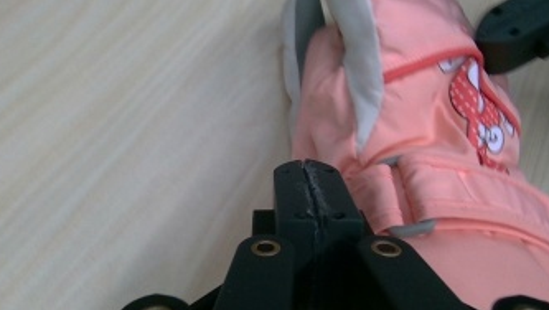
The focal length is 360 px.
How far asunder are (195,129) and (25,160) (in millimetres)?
87

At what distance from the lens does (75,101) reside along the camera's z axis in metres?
0.20

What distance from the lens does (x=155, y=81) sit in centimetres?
20.9

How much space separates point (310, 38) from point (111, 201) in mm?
130

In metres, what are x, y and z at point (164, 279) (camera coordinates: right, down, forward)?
(-0.052, 0.059, 0.166)

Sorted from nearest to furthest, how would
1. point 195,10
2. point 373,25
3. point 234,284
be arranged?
1. point 234,284
2. point 373,25
3. point 195,10

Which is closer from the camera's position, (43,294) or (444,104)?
(444,104)

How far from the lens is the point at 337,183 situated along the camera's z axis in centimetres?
9.4

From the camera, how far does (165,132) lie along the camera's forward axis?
197 mm

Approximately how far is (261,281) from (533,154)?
22.9cm

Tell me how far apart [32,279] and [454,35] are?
203 mm

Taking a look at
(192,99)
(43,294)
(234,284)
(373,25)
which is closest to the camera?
(234,284)

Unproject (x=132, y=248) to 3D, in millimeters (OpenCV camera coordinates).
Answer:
(-68, 45, 170)

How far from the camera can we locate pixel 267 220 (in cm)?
9.1

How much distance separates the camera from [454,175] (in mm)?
95

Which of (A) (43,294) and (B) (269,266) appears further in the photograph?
(A) (43,294)

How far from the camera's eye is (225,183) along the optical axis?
18.9cm

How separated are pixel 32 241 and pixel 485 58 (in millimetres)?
214

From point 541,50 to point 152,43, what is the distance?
0.20 meters

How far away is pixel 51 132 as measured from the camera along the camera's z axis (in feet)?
0.62

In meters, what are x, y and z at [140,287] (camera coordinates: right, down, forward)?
(-0.062, 0.062, 0.164)

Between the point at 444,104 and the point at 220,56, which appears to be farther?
the point at 220,56

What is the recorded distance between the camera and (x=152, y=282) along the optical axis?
165 mm
